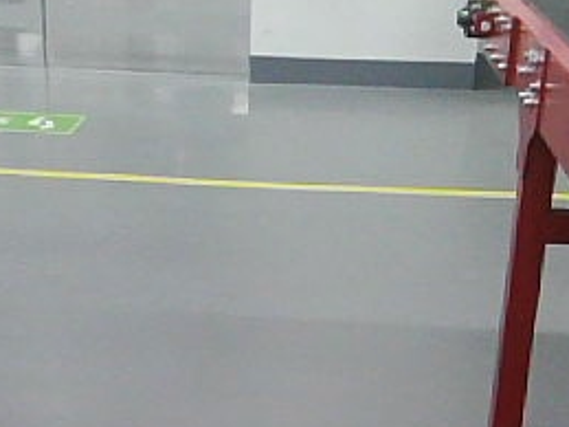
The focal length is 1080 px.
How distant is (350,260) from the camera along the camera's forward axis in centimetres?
271.1

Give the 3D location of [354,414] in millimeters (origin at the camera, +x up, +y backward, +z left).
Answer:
(-367, -1986, -128)

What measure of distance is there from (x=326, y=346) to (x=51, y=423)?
613mm

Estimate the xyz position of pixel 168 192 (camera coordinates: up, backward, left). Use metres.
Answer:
(0.059, -3.162, 0.336)

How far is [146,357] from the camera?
2159 millimetres

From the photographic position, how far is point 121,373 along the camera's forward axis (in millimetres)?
2093

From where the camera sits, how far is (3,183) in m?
3.172

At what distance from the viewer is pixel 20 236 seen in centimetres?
278.6

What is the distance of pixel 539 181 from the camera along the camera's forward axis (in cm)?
142.5

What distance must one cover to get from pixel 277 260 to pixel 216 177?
69.1cm

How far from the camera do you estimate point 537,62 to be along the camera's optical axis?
142.7 centimetres

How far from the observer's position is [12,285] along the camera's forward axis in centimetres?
247.7

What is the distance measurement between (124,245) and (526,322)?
1471 mm

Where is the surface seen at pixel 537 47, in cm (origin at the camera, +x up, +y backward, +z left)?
(21.0, -144.7, -32.1)

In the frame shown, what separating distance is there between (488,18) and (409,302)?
86.8 centimetres

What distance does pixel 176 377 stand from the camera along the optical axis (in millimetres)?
2084

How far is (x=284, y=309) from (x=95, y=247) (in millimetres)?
574
